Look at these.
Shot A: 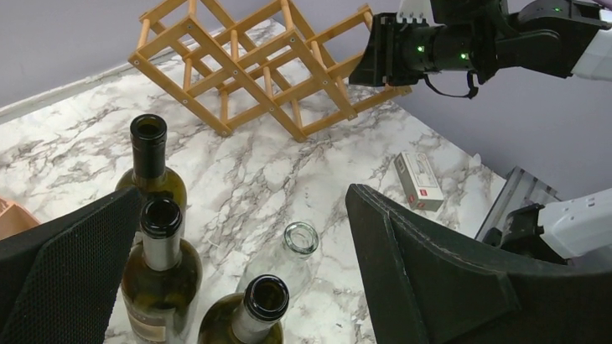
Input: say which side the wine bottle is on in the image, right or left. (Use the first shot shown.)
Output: Left
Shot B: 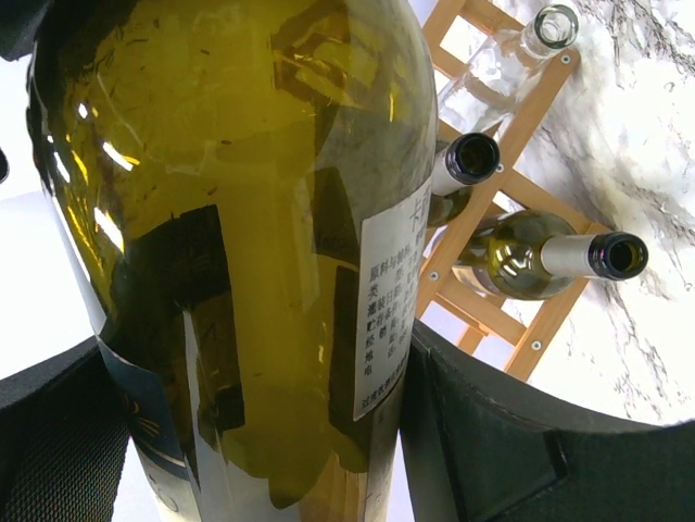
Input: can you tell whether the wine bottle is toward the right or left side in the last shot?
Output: Right
